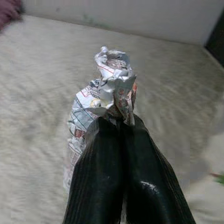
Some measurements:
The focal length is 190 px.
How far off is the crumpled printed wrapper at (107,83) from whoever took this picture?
The camera is 7.1 cm from the crumpled printed wrapper at (107,83).

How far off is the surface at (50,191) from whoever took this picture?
The camera is 40.1 cm from the surface at (50,191).

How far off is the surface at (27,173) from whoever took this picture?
The camera is 42.0 cm from the surface at (27,173).

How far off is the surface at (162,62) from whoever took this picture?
The camera is 99.5 cm from the surface at (162,62).

